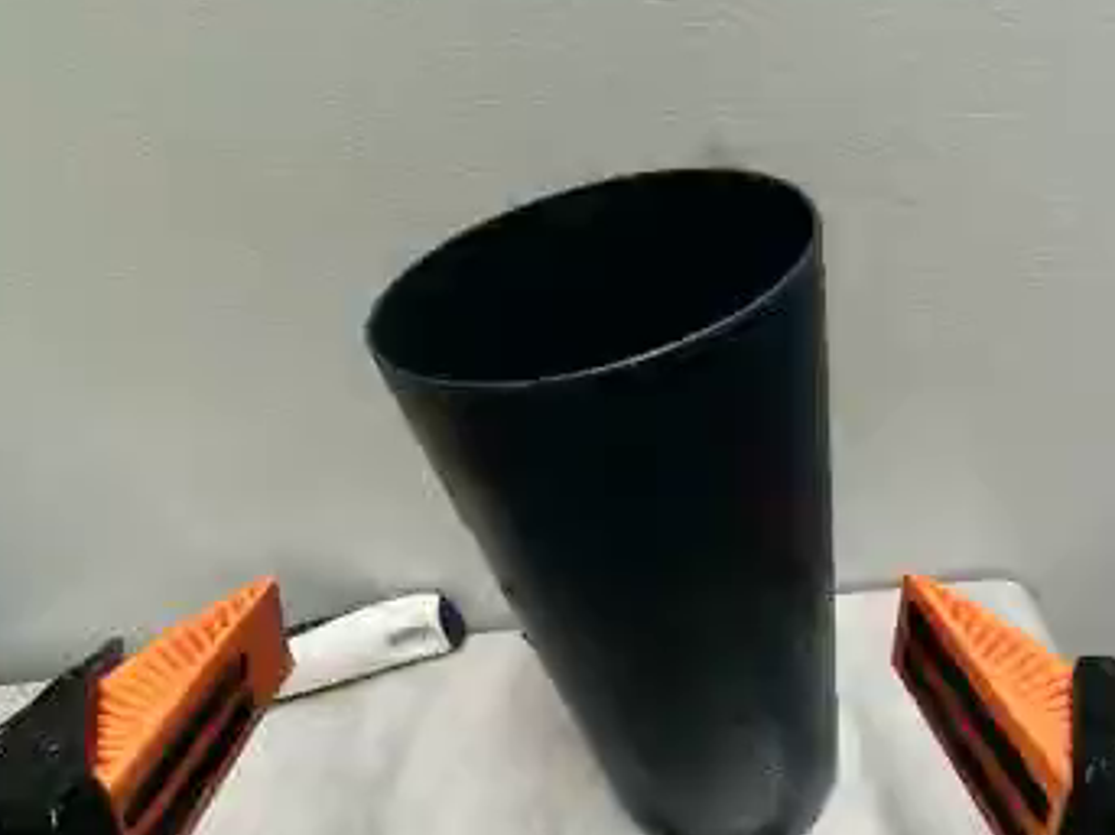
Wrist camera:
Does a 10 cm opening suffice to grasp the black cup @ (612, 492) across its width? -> Yes
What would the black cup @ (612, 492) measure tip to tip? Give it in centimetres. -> 15.1
